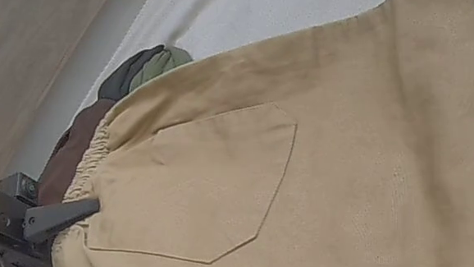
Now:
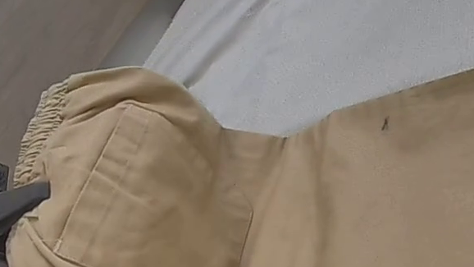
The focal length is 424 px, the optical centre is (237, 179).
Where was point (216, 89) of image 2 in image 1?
[203, 38]
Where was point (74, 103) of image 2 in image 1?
moved
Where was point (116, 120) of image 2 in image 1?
moved
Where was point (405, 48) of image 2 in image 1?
out of view
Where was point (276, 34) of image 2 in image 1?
out of view
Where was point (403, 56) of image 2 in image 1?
out of view
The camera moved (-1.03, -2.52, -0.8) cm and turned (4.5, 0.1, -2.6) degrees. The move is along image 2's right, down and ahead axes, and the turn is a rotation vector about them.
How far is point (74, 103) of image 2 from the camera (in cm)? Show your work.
Same point in image 1: it moved, so can't triangulate
Depth by eye ~ 29.4 cm
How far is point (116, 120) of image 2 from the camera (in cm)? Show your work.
Same point in image 1: it moved, so can't triangulate
Depth by eye ~ 27.8 cm
